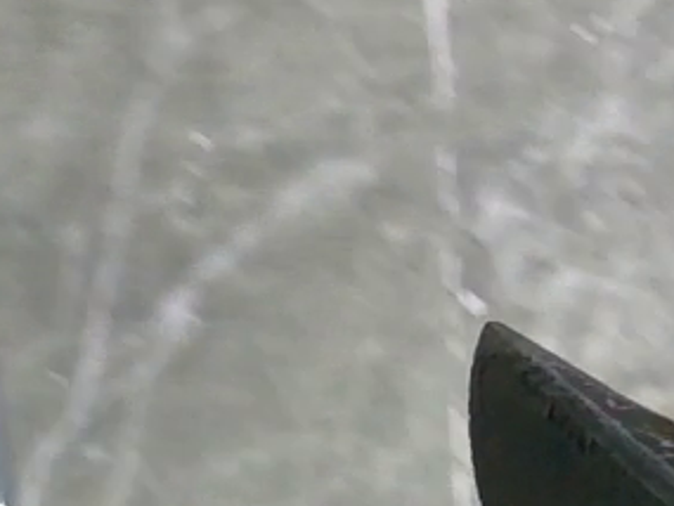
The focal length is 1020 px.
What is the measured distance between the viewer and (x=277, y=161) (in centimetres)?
37.0

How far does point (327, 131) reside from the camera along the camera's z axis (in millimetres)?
379

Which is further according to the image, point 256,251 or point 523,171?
point 523,171

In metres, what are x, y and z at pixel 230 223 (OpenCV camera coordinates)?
(-0.038, -0.011, 0.362)

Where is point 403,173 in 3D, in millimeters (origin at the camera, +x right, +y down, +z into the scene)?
(24, -30, 394)

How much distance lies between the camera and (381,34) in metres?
0.388

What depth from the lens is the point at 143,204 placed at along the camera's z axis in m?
0.348

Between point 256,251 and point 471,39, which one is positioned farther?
point 471,39

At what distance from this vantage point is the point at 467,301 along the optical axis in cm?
40.8

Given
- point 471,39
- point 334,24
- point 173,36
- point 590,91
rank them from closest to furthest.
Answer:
1. point 173,36
2. point 334,24
3. point 471,39
4. point 590,91

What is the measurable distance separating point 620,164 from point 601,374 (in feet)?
0.288

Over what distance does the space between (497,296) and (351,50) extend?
114 millimetres

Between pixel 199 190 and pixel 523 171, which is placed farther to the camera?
pixel 523 171

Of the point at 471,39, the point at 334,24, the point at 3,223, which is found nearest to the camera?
the point at 3,223

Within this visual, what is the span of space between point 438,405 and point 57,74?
0.191 metres

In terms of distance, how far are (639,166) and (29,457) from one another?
275 millimetres

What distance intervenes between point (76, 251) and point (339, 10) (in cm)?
13.3

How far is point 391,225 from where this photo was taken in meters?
0.392

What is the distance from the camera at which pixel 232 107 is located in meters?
0.362

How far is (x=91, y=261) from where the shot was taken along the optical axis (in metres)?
0.340

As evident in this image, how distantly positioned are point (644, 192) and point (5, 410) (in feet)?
0.907

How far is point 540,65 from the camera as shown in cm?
42.2

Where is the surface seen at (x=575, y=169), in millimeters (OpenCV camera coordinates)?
(96, -35, 430)
